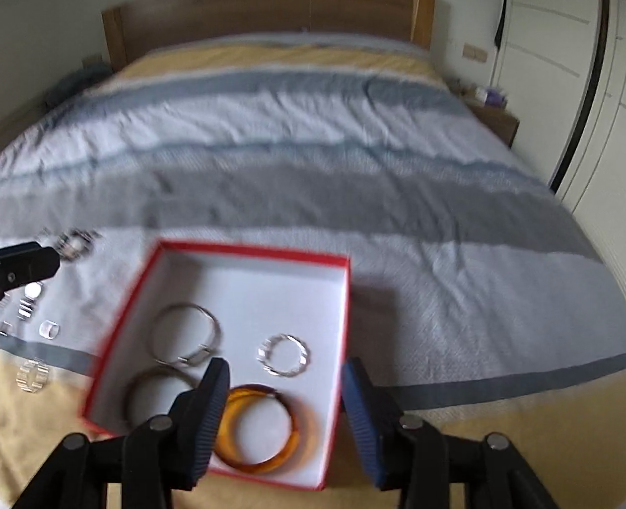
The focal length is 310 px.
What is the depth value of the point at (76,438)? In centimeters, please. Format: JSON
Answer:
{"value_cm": 5.3}
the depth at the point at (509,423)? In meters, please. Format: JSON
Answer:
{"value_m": 0.211}
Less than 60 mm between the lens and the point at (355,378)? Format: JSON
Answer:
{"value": false}
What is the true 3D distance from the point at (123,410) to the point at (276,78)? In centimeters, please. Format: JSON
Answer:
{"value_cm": 102.4}
